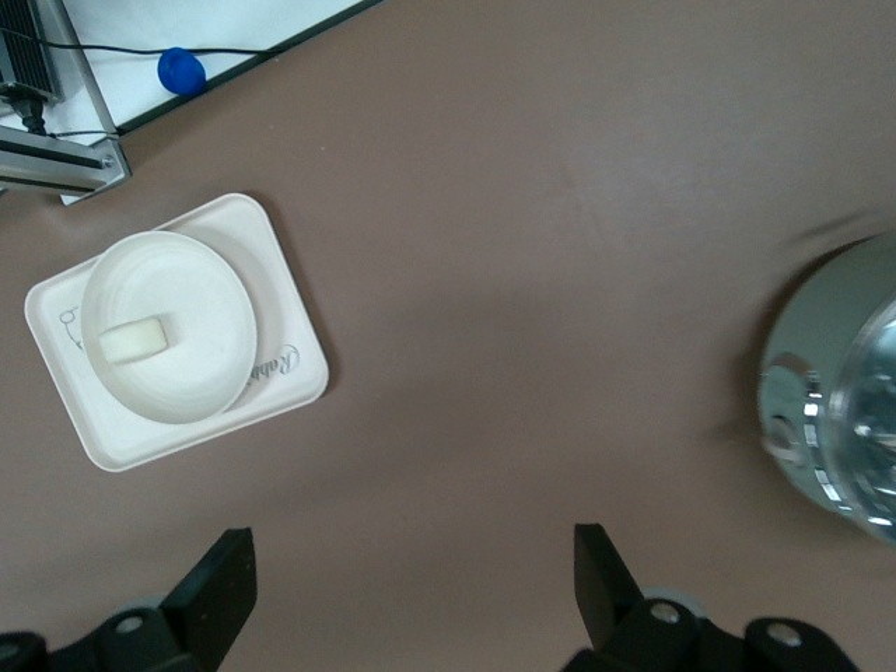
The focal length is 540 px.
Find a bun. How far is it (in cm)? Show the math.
Position in the image: (136, 338)
Edges: (128, 322), (138, 359)
Size in the image = √((138 − 128)² + (359 − 322)²) = 38 px
Actual size ≈ 4.0 cm
Depth = focal length × actual size ÷ size in the image = 540 × 4.0 ÷ 38 = 56.8 cm
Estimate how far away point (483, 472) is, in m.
0.537
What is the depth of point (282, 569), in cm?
59.3
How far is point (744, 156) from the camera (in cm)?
45.4
